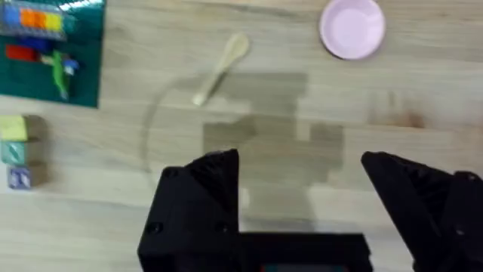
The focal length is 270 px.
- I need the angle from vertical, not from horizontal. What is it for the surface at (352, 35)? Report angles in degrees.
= 89
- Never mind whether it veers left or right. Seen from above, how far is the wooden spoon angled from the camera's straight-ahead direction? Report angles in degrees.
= 36
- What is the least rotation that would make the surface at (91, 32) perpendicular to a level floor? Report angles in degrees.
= 87
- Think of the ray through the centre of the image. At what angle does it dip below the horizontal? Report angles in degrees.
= 85
